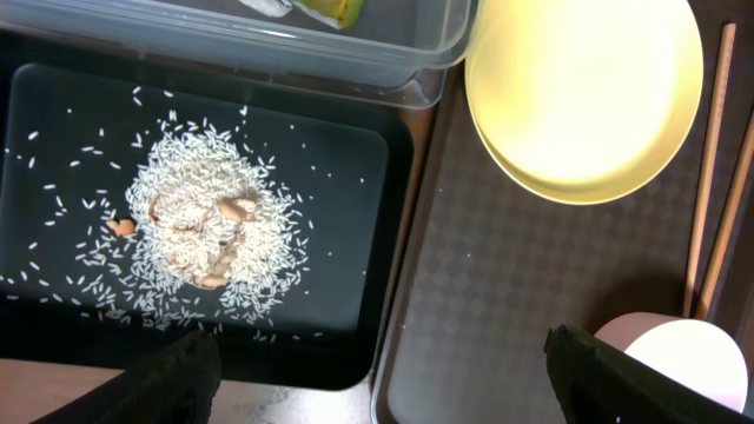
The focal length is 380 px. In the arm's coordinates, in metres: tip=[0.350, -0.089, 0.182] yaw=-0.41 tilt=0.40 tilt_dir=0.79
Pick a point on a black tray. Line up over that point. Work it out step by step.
Black tray: at (59, 77)
Going straight down, the gripper lands at: (339, 237)
Error right in the picture ≈ -0.181 m
Error up in the picture ≈ 0.107 m
Picture right, in the arm's axes = (cos(yaw), sin(yaw)) = (cos(-0.41), sin(-0.41)) = (0.917, -0.399)
Picture up, in the arm's axes = (-sin(yaw), cos(yaw)) = (0.399, 0.917)
Move = error right × picture right + error up × picture up = -0.181 × (0.917, -0.399) + 0.107 × (0.399, 0.917) = (-0.123, 0.170) m
New position = tip + move = (0.350, -0.089) + (-0.123, 0.170) = (0.227, 0.081) m
Distance to move = √((-0.123)² + 0.170²) = 0.210 m
Lined up already (within 0.02 m)? 0.210 ≥ 0.02, so no
